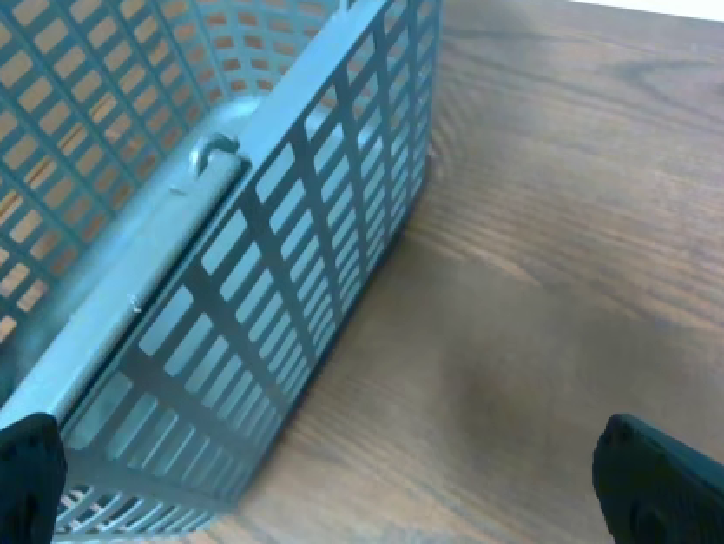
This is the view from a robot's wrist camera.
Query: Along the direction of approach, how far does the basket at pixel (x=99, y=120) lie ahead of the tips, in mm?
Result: That'd be 381 millimetres.
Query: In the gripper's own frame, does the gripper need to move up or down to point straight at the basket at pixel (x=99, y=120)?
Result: The gripper should go down.
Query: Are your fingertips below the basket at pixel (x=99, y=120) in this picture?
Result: Yes.
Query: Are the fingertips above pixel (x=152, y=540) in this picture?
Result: Yes.
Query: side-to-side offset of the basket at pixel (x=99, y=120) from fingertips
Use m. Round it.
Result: I'd say 0.18 metres to the left.
